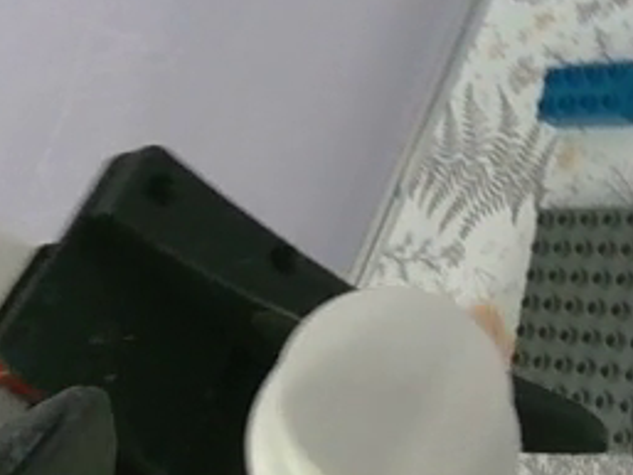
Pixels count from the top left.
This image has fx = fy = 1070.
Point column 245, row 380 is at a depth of 26.0cm.
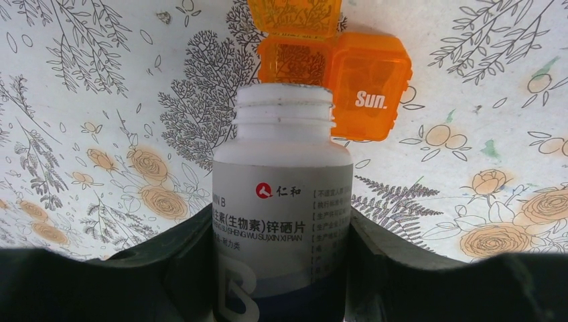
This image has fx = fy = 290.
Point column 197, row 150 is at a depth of 18.4cm.
